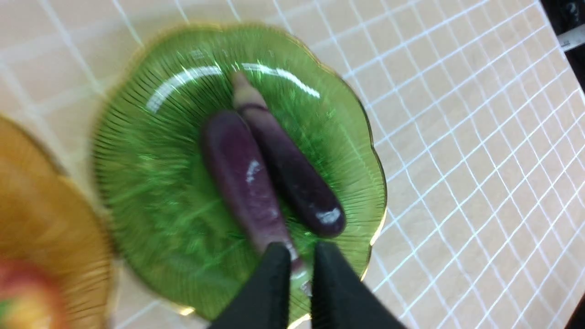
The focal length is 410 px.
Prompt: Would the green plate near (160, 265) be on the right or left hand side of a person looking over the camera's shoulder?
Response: left

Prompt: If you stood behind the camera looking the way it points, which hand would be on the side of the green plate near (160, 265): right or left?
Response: left

